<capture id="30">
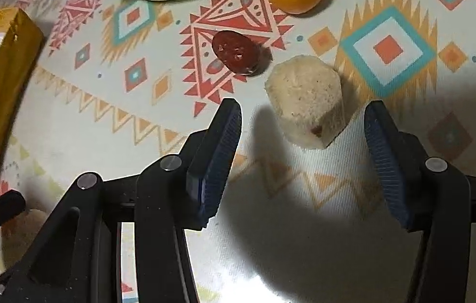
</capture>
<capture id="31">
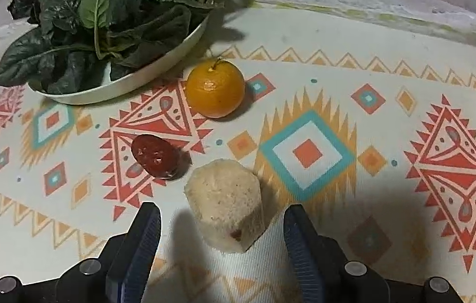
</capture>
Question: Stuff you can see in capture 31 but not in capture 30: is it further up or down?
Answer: up

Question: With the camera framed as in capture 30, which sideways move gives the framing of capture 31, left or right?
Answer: right

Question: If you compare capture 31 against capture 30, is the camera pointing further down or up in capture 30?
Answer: down

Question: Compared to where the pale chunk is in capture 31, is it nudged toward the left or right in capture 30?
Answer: right

